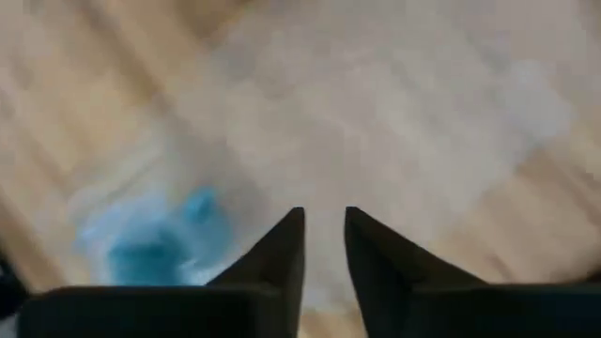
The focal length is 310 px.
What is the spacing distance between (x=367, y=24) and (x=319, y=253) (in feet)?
0.83

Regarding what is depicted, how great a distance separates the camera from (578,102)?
29.3cm

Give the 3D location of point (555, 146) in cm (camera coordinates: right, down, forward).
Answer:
(25.4, -2.3, 29.9)

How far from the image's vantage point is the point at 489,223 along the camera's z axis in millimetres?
314

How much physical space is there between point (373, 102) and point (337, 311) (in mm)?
235

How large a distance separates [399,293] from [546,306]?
31 mm

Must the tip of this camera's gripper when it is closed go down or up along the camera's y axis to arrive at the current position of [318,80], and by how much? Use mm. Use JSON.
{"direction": "up", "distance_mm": 115}

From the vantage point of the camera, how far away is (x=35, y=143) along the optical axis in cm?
38.1

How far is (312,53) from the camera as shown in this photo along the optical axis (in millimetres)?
326

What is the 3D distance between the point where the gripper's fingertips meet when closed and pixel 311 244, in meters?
0.24

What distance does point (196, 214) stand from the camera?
359 millimetres

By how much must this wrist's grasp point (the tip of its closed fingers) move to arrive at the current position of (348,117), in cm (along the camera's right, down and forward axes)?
(4.2, -7.5, 21.6)

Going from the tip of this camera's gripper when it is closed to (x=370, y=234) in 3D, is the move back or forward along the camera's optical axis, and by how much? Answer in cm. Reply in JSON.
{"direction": "back", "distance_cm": 2.7}

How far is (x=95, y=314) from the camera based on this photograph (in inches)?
1.35

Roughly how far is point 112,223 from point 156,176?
0.285 feet

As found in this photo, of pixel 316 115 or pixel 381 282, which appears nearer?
pixel 381 282

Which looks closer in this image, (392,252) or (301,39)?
(392,252)

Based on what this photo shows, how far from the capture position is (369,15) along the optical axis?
315 millimetres

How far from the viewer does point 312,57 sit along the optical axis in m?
0.33

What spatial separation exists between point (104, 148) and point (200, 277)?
7.68 inches

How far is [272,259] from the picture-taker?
0.219 feet

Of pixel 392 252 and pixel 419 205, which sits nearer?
pixel 392 252

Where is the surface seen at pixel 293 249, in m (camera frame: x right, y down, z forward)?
(-0.002, 0.019, 0.073)

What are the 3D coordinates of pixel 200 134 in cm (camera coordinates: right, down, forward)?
(-11.4, -4.1, 35.0)

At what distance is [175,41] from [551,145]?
1.359 feet
